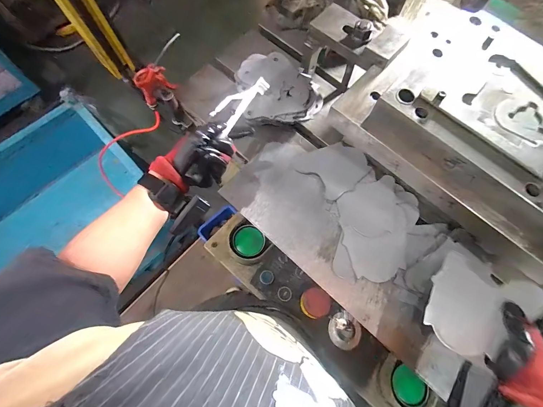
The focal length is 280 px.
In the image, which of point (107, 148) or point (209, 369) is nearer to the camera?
point (209, 369)

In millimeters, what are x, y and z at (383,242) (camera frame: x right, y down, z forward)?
(215, 74, 536)

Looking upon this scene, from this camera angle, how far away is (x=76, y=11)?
1.554 ft

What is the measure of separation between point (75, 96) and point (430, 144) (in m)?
1.405

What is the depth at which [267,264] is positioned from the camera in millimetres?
618

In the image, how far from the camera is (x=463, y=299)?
424mm

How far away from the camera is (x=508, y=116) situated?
16.70 inches

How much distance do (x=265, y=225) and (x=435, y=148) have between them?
331mm

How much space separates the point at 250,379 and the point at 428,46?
0.571m

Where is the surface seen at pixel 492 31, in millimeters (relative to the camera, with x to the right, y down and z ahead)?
(386, -301, 471)

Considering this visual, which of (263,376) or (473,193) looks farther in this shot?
(473,193)

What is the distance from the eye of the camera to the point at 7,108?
153.4 cm

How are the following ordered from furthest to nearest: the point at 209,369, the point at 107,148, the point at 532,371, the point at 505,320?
the point at 107,148, the point at 505,320, the point at 532,371, the point at 209,369

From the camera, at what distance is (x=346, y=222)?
0.554 m

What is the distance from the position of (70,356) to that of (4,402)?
41mm

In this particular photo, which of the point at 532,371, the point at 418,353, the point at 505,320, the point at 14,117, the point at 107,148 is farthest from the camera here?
the point at 14,117

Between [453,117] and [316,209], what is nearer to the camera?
[453,117]

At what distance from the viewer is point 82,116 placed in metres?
1.276

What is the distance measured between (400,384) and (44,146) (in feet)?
5.290

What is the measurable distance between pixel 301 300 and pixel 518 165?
438 millimetres

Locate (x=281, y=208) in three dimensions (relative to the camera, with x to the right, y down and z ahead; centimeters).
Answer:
(2.1, 1.0, 58.6)

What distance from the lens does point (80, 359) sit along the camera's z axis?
19.4 cm

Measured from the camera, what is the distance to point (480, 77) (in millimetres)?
443
